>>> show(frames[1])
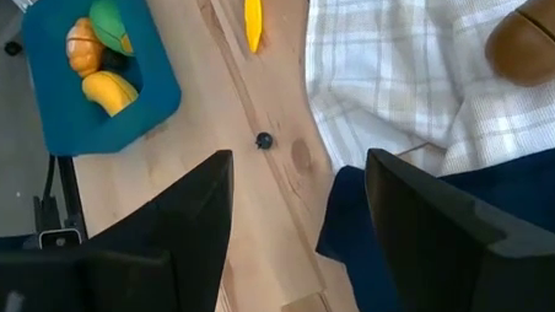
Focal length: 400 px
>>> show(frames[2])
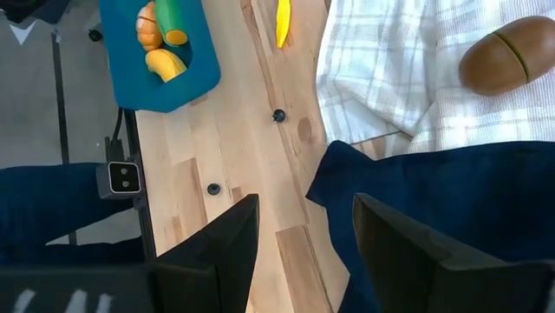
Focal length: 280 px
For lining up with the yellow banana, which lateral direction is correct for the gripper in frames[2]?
left

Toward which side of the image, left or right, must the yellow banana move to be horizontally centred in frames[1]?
right

